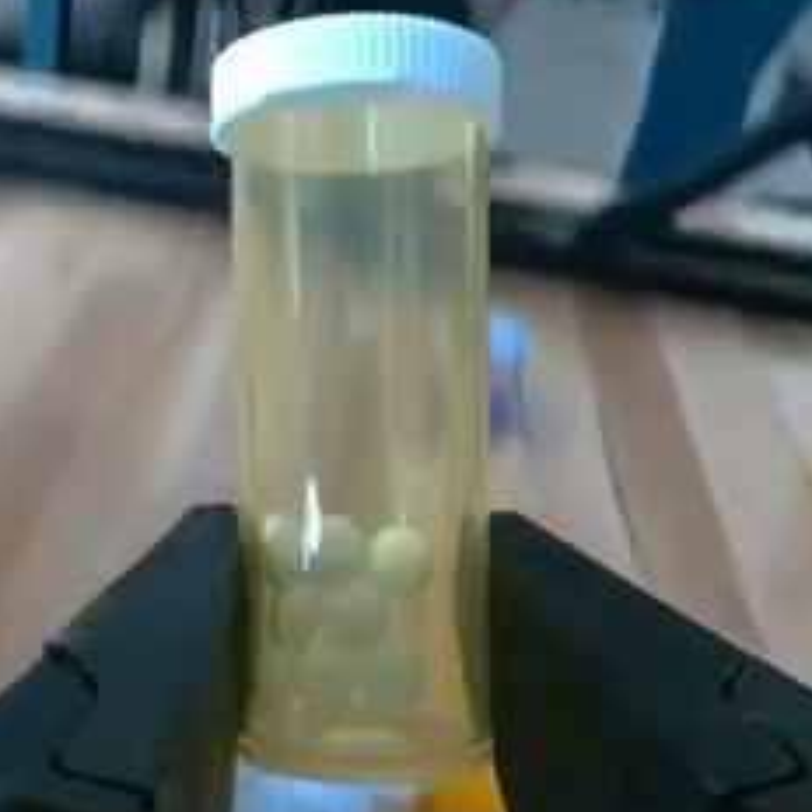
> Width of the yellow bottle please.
24 mm.
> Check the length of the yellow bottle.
65 mm.
